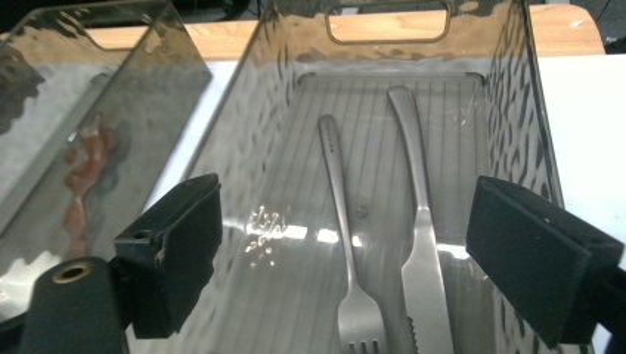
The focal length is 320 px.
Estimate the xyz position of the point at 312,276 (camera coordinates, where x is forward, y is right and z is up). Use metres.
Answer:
(0.190, 0.000, -0.059)

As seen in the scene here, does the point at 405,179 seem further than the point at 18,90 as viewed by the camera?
No

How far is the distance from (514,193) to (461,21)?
7.12 inches

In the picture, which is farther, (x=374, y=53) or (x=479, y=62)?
(x=374, y=53)

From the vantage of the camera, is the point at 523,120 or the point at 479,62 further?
the point at 479,62

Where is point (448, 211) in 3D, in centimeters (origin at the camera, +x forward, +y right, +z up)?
(19.4, 8.2, -2.1)

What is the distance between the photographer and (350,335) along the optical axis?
0.168 m

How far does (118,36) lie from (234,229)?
1.239 ft

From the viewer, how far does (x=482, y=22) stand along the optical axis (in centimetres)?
21.0

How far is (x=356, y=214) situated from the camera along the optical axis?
20.5cm

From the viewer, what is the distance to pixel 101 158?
20.2 cm

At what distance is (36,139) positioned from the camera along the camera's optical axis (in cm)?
30.1

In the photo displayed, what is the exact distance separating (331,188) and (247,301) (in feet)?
0.289

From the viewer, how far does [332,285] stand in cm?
18.5

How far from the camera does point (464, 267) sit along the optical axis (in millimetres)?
177

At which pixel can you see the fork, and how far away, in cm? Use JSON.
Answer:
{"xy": [343, 221], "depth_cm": 19.9}

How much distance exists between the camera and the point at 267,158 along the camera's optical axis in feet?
0.769

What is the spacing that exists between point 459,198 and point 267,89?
0.146 m
